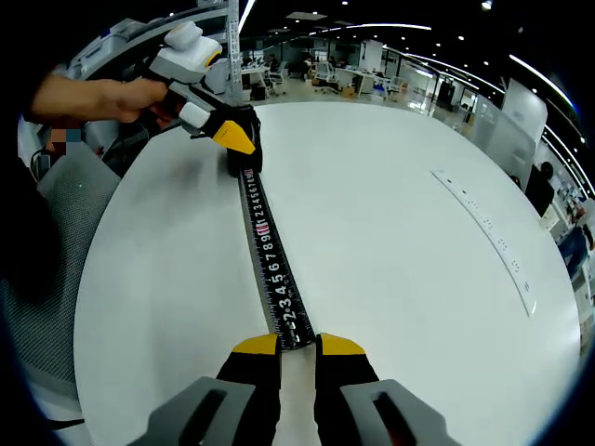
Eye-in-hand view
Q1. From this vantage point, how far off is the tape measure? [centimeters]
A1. 11.7 centimetres or so.

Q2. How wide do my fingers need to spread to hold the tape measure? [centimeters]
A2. Maybe 2.7 centimetres.

